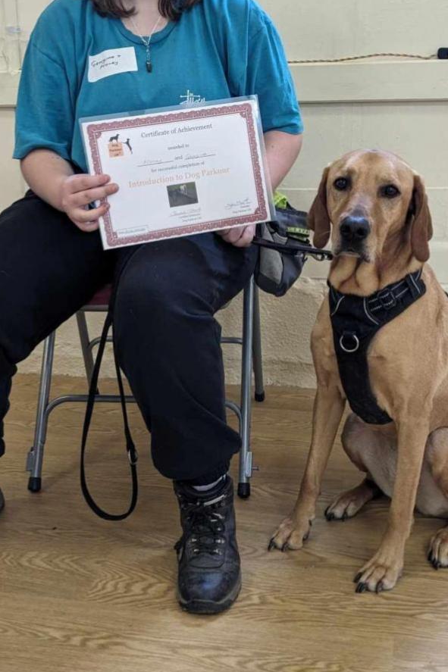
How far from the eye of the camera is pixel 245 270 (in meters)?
1.87

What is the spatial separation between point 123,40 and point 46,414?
102 centimetres

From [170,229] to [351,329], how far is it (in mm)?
448

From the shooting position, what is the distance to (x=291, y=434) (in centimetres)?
246

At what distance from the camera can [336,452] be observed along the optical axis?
2372mm

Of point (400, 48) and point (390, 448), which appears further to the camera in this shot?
point (400, 48)

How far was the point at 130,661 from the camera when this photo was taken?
154 centimetres

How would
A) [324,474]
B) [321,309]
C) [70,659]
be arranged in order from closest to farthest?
[70,659] < [321,309] < [324,474]

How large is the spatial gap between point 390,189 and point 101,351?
767mm

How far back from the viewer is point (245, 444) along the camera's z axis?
2134 millimetres

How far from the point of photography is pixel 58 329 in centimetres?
284

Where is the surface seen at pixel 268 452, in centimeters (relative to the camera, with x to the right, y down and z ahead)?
(13, 34, 235)

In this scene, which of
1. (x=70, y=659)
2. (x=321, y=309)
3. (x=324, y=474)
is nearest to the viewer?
(x=70, y=659)

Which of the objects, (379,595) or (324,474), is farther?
(324,474)

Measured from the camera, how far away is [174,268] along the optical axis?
1646 millimetres

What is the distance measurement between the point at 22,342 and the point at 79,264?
221 millimetres

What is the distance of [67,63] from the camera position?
1.80 m

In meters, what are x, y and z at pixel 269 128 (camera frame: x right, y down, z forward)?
(0.11, -0.51, 1.90)

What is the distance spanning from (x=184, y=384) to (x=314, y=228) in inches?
19.9

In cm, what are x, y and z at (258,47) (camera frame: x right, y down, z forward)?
(8, -70, 184)

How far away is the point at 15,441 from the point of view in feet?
7.95

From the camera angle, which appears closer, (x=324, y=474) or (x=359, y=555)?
(x=359, y=555)

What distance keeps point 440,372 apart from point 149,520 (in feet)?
2.65
